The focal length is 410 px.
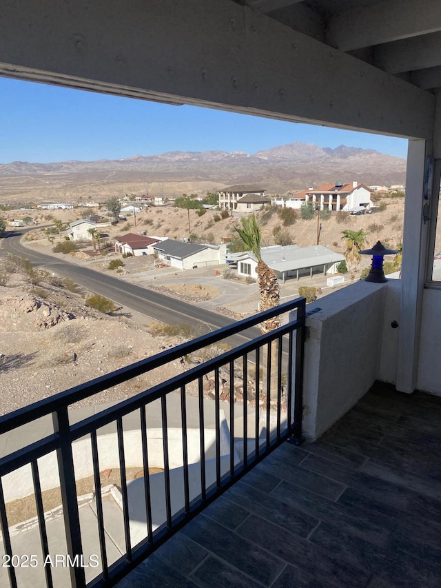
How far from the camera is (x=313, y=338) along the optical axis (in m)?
2.52

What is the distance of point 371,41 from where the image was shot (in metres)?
1.96

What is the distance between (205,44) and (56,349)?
74.2ft

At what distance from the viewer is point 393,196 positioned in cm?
3697

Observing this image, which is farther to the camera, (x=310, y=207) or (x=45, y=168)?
(x=45, y=168)

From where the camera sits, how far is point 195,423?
12.5 m

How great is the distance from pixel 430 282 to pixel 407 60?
1.73m

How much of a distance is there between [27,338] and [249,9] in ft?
85.0

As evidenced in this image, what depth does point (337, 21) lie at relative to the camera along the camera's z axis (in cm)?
203

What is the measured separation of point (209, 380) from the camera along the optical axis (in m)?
14.9

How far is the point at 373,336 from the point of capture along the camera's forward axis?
3.32m

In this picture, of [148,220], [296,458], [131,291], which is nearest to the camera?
[296,458]

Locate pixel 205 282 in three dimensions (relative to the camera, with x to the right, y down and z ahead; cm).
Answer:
(-123, -92, 3381)

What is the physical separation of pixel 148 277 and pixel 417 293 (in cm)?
3489

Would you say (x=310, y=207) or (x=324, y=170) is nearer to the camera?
(x=310, y=207)

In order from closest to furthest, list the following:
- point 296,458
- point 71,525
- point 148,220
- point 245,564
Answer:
point 71,525, point 245,564, point 296,458, point 148,220

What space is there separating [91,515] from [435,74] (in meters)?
5.74

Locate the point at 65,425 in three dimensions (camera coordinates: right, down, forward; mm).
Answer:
(-462, 393, 1212)

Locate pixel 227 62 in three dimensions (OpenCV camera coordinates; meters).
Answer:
(0.03, -0.90, 1.57)

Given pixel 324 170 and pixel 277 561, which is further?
pixel 324 170

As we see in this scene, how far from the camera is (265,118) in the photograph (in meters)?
1.98

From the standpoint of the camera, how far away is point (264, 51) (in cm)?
172

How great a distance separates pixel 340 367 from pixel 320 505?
3.21ft
